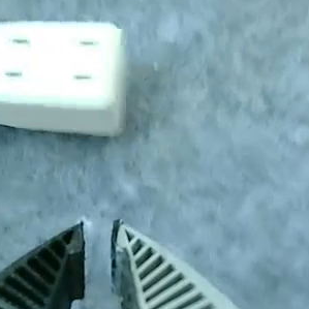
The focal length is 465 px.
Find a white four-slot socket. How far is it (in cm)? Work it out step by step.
Location: (46, 77)
Opposite edges: (36, 129), (38, 21)
Apparent size = sqrt((38 - 36)^2 + (129 - 21)^2) = 108 px
Actual size ≈ 3.5 cm
Distance from the camera = focal length * actual size / apparent size = 465 * 3.5 / 108 = 15.1 cm
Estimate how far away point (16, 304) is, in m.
0.101
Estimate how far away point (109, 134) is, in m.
0.157
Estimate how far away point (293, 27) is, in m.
0.154
